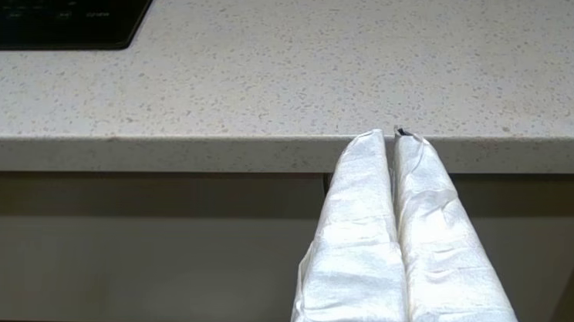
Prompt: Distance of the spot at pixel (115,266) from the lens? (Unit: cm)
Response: ~37.2 centimeters

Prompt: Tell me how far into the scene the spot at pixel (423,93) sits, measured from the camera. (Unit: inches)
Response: ~10.2 inches

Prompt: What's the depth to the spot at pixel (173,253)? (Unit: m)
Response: ~0.349 meters

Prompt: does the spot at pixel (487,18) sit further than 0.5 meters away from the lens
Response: nope

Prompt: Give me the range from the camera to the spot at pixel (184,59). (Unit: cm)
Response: ~30.0 centimeters

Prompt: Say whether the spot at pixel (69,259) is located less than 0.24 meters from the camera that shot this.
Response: nope

